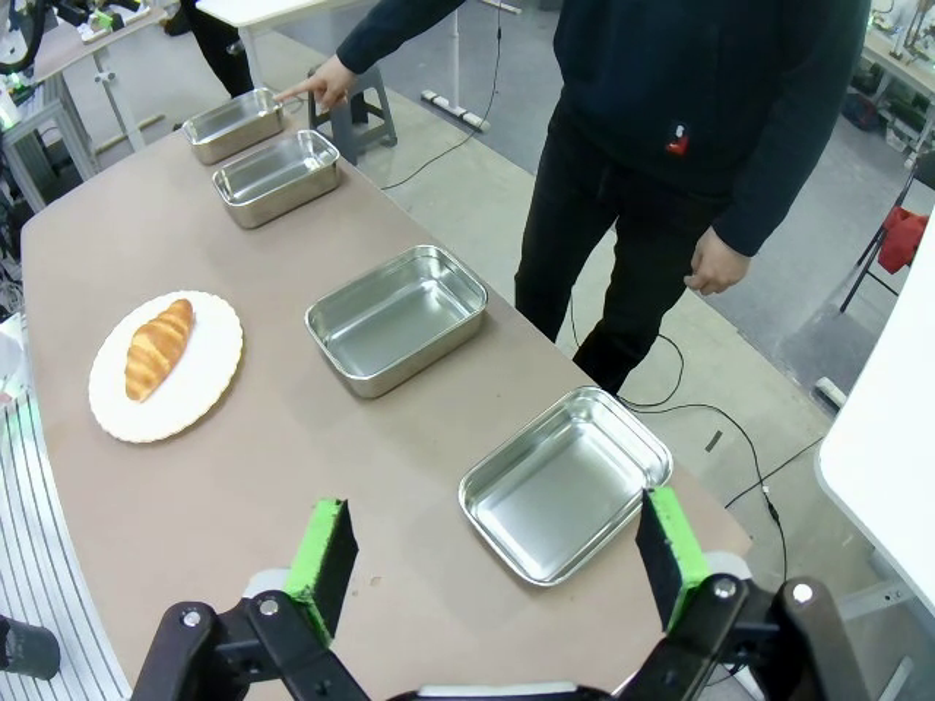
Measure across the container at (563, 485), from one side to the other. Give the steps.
True size ≈ 13.4 cm
Opposite edges: (519, 432), (613, 535)
Apparent size = √((613 - 519)² + (535 - 432)²) = 139 px
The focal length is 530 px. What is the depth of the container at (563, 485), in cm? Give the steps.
Distance from the camera = focal length · true size / apparent size = 530 · 13.4 / 139 = 51.1 cm
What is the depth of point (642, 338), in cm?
113.6
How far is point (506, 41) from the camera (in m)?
3.106
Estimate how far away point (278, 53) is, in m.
3.071
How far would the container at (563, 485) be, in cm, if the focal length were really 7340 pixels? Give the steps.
Distance from the camera = focal length · true size / apparent size = 7340 · 13.4 / 139 = 707.6 cm
